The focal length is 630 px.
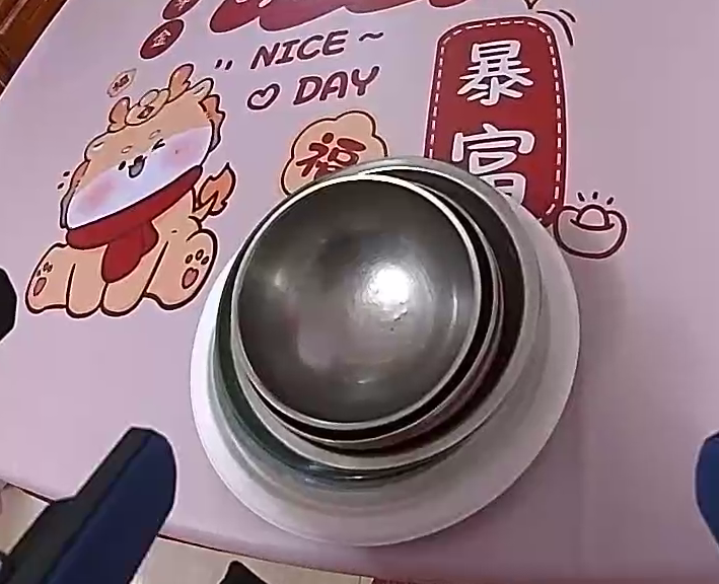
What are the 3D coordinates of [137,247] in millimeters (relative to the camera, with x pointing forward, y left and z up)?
(472, 178, 33)

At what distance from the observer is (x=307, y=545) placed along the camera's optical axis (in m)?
0.317

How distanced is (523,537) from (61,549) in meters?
0.246

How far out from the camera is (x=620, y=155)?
14.11 inches

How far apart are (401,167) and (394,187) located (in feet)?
0.123

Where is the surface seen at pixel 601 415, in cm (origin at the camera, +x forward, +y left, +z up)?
(29.2, -12.1, -6.4)

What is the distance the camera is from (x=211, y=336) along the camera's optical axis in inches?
14.87

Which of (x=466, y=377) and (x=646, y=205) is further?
(x=646, y=205)

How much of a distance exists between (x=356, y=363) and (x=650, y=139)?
244mm

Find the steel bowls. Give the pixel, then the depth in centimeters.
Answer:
[362, 314], 26.8 centimeters

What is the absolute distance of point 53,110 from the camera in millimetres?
646

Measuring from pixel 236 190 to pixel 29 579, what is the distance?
15.97 inches

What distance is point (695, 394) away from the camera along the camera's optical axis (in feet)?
0.910

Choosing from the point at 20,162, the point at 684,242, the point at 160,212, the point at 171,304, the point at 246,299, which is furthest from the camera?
the point at 20,162

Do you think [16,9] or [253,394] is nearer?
[253,394]

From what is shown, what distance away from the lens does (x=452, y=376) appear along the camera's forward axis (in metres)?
0.246

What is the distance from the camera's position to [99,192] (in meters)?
0.528

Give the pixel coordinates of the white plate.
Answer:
(523, 413)

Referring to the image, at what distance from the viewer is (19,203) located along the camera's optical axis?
57.8 centimetres
